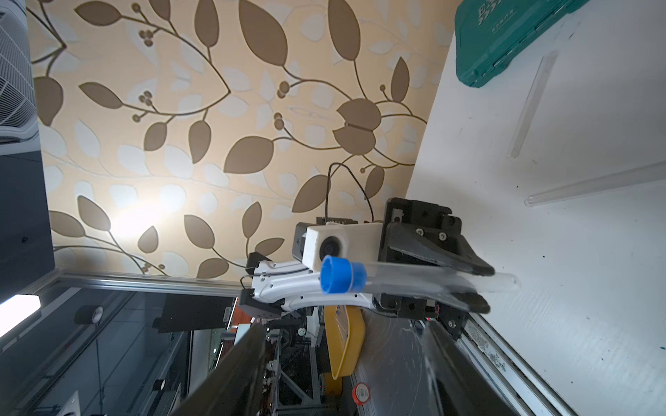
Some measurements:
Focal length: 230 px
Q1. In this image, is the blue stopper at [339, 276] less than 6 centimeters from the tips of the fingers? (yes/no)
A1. Yes

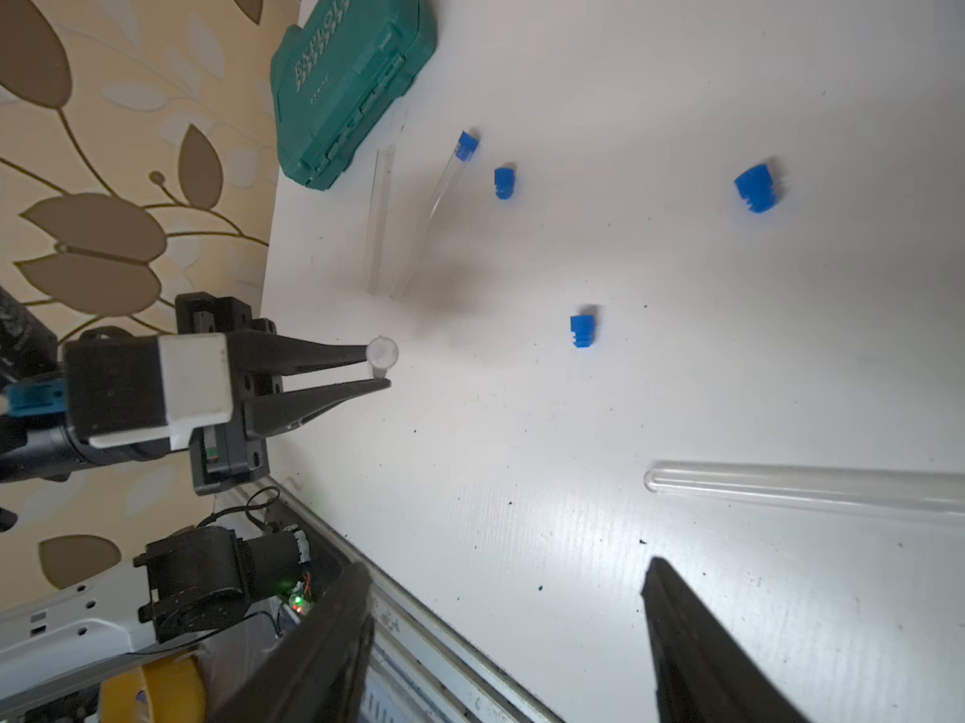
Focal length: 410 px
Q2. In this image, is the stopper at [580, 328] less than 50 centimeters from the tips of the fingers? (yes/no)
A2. Yes

